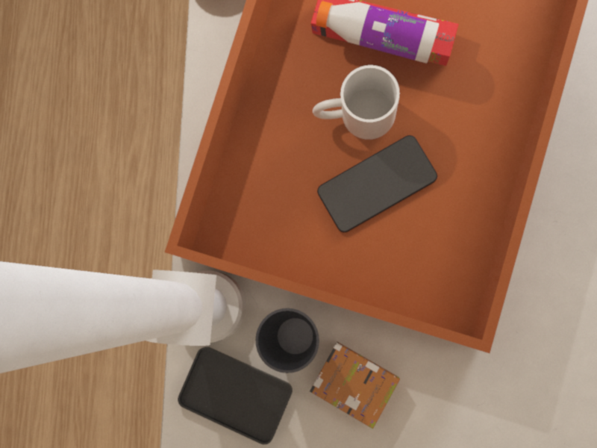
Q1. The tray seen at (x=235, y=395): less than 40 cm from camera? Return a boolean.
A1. false

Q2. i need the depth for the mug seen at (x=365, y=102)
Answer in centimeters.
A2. 88.8 cm

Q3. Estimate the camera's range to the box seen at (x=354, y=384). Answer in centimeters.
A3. 82.8 cm

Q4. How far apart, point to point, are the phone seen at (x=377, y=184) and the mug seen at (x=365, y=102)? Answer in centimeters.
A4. 11.0 cm

